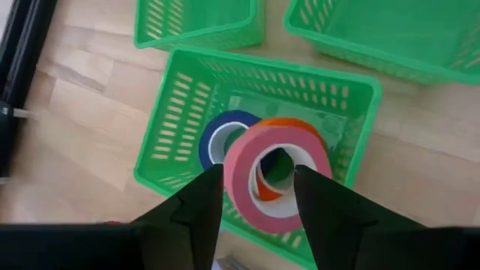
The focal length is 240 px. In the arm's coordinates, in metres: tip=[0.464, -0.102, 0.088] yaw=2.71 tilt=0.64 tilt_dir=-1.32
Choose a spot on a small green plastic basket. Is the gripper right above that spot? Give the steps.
Small green plastic basket: pixel (180, 97)
Going straight down, the gripper lands at: (303, 172)
Offset right in the image ≈ -0.092 m
Offset up in the image ≈ 0.062 m
Image right, in the arm's axes = (cos(yaw), sin(yaw)) = (cos(2.71), sin(2.71)) = (-0.908, 0.418)
Image up, in the arm's axes = (-sin(yaw), cos(yaw)) = (-0.418, -0.908)
Move = offset right · image right + offset up · image up = -0.092 · (-0.908, 0.418) + 0.062 · (-0.418, -0.908) = (0.058, -0.095) m
New position = tip + move = (0.464, -0.102) + (0.058, -0.095) = (0.522, -0.197) m
Distance to move = √(0.058² + (-0.095)²) = 0.111 m
Lined up (within 0.02 m)? 0.111 ≥ 0.02, so no
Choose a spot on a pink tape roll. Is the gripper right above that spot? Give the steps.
Pink tape roll: pixel (277, 178)
Going straight down, the gripper lands at: (303, 172)
Offset right in the image ≈ -0.020 m
Offset up in the image ≈ -0.005 m
Image right, in the arm's axes = (cos(yaw), sin(yaw)) = (cos(2.71), sin(2.71)) = (-0.908, 0.418)
Image up, in the arm's axes = (-sin(yaw), cos(yaw)) = (-0.418, -0.908)
Move = offset right · image right + offset up · image up = -0.020 · (-0.908, 0.418) + (-0.005) · (-0.418, -0.908) = (0.020, -0.004) m
New position = tip + move = (0.464, -0.102) + (0.020, -0.004) = (0.484, -0.106) m
Distance to move = √(0.020² + (-0.004)²) = 0.02040 m
Lined up (within 0.02 m)? 0.02040 ≥ 0.02, so no
